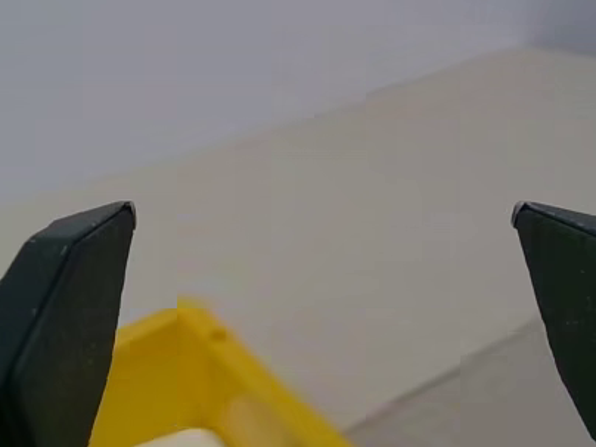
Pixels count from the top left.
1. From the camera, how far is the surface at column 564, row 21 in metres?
Maybe 0.822 metres.
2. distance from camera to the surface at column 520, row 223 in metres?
0.106 metres from the camera.
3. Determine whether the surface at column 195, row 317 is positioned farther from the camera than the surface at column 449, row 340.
No
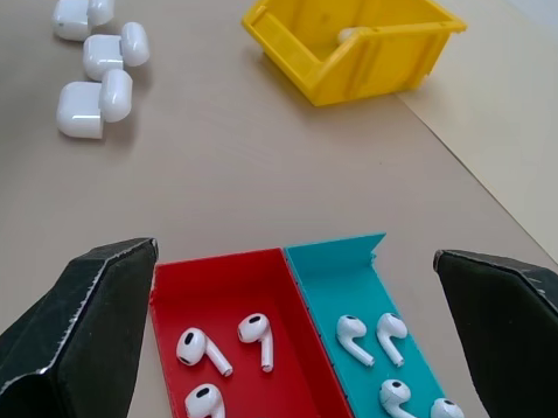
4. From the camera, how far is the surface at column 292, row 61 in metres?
Maybe 0.394 metres.
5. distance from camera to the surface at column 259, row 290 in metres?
0.264 metres from the camera.
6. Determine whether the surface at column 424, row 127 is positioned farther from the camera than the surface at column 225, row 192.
Yes
